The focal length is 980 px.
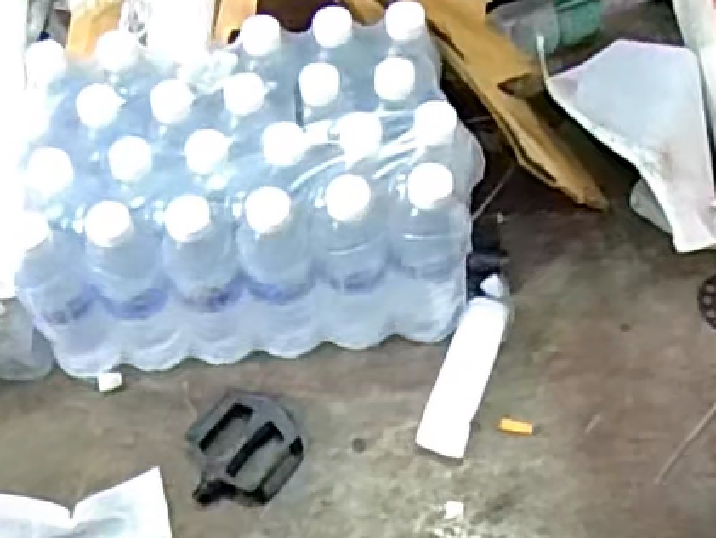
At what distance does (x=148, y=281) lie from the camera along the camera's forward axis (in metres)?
0.792

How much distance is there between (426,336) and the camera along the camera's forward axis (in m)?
0.904

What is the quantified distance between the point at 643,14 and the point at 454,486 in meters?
0.614

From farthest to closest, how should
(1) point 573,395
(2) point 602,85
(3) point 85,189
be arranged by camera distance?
(2) point 602,85 > (1) point 573,395 > (3) point 85,189

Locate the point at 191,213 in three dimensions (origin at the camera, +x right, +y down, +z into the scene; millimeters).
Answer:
(-128, -43, 749)

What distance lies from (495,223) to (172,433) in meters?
0.382

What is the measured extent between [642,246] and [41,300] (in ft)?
1.869

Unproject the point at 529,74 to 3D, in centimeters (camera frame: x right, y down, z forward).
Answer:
(18.4, -20.9, 107.2)

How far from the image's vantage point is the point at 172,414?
88.6cm

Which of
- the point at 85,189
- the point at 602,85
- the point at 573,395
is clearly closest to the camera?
the point at 85,189

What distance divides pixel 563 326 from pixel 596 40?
14.06 inches

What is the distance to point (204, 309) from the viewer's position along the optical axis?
0.819 m

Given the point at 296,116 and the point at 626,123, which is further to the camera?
the point at 626,123

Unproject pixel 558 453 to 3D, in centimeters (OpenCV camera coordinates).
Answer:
(17.2, 15.9, 86.1)

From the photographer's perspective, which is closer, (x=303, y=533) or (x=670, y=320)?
(x=303, y=533)

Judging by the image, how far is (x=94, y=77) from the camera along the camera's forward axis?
0.851 meters

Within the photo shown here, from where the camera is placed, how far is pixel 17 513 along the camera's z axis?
32.18 inches

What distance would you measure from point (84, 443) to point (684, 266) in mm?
583

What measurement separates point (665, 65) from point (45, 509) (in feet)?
2.565

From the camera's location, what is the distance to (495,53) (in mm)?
1074

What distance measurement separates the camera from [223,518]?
82.8 centimetres

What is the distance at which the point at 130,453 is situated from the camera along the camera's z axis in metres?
0.875
